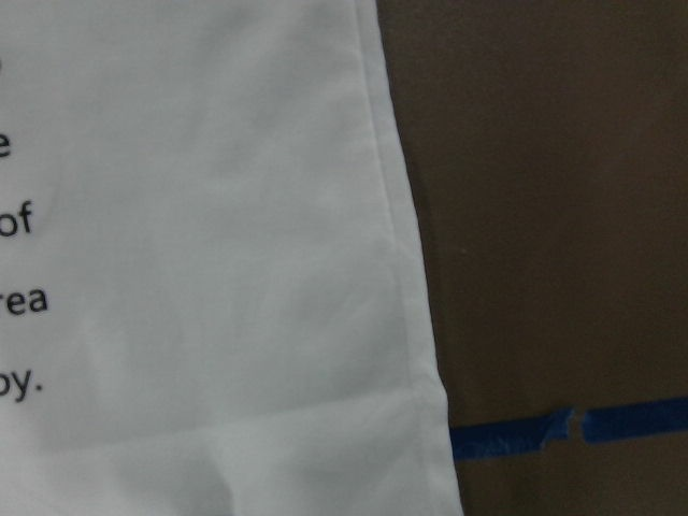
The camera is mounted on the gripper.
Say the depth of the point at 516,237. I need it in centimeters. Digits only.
13.6
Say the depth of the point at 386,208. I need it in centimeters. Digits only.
13.5
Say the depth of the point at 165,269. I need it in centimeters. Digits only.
13.4
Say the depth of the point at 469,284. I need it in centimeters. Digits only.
13.7
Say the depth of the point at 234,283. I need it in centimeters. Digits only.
13.4
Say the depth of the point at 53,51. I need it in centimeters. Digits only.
13.1
